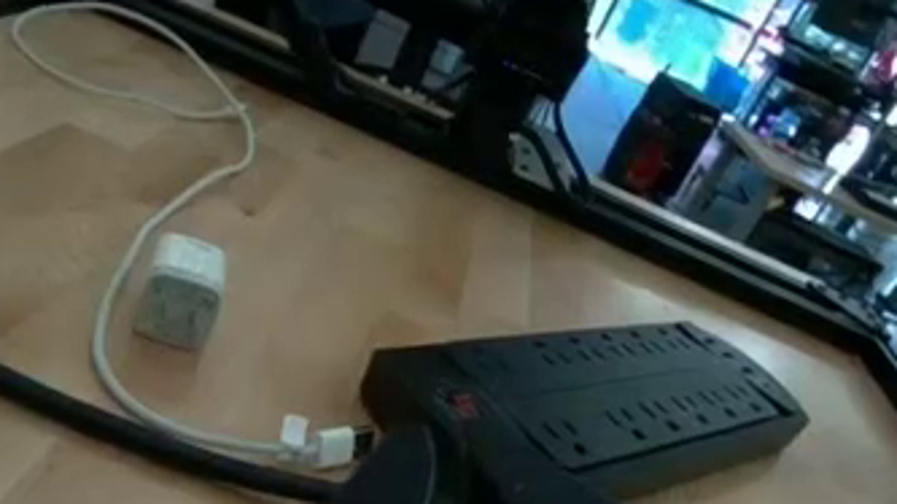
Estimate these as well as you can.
Question: find the forward offset of the small white cube-shaped charger block from the fingertips along the approach axis
Answer: Around 244 millimetres.

Question: From the wrist camera view, is the small white cube-shaped charger block on the gripper's left side? (yes/no)
Answer: Yes.

